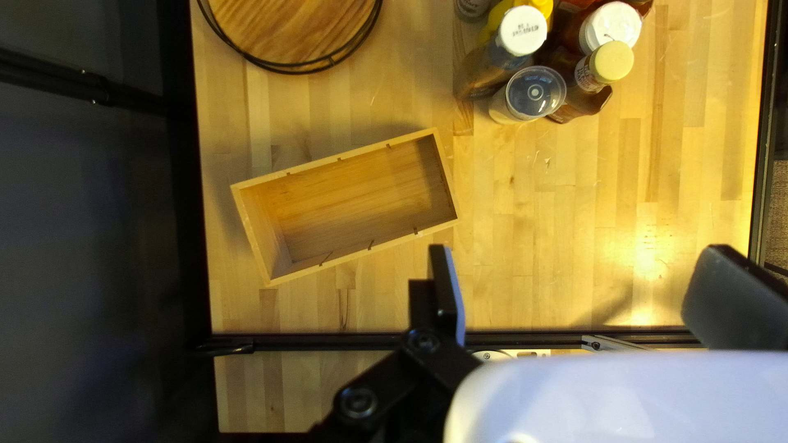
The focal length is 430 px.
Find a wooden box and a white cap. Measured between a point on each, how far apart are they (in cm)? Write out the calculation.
Wooden box: at (340, 206), depth ≈ 60.2 cm
White cap: at (523, 23), depth ≈ 37.5 cm
Difference in the image plane ≈ 23.7 cm
Depth difference = 60.2 − 37.5 = 22.7 cm
Total distance = √(difference in the image plane² + depth difference²) = √(23.7² + 22.7²) = 32.8 cm
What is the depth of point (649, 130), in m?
0.586
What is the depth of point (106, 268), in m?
0.626
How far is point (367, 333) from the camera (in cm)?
63.3
